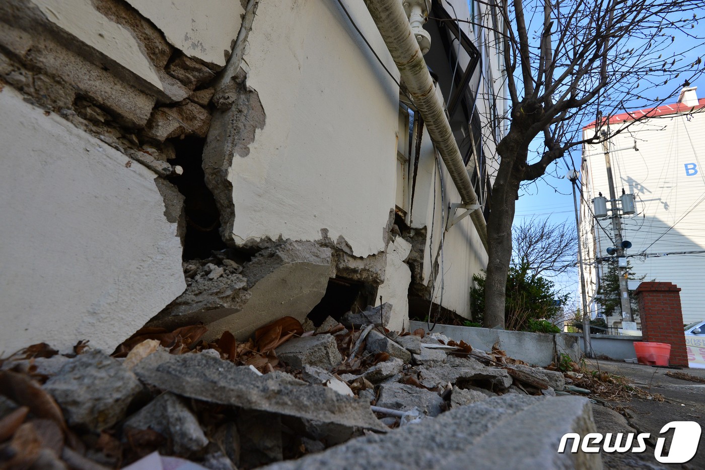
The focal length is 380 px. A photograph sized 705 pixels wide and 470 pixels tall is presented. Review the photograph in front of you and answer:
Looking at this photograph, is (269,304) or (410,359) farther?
(410,359)

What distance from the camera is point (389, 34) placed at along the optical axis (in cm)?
286

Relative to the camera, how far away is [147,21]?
148cm

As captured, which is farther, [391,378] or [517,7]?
[517,7]

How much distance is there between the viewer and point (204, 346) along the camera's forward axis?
168 centimetres

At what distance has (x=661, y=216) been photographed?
20766 mm

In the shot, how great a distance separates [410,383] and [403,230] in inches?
97.6

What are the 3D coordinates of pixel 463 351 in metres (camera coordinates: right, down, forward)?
(0.90, 0.94, 3.05)

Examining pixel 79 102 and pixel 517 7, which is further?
pixel 517 7

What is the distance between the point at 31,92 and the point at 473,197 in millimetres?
5088

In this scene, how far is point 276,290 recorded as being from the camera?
1962 mm

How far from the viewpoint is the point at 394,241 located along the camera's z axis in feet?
12.5

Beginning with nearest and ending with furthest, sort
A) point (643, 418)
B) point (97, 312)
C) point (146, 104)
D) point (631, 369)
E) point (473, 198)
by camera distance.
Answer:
point (97, 312), point (146, 104), point (643, 418), point (473, 198), point (631, 369)

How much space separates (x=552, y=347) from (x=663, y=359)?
6.41 m

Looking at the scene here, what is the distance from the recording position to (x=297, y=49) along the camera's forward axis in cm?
221

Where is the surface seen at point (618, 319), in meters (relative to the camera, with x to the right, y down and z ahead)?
(12.67, 4.05, 17.97)

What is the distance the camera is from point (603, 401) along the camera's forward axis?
9.15 feet

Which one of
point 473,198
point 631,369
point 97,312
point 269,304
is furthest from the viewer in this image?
point 631,369

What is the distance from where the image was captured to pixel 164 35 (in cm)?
154

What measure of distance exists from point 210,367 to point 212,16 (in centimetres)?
155

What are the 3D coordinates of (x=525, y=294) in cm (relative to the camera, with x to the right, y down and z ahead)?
(286, 98, 621)

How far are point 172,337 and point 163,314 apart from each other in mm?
104

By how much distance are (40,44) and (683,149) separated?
27.9m
